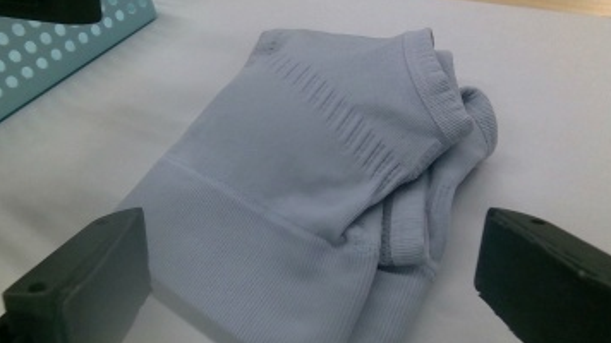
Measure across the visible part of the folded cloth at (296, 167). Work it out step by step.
Real size: about 14.0 cm
Endpoints: (212, 104), (436, 271)
Size in the image = sqrt((436 - 212)^2 + (271 - 104)^2) = 279 px
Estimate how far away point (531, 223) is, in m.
0.08
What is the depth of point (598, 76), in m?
0.23
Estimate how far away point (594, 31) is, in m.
0.26
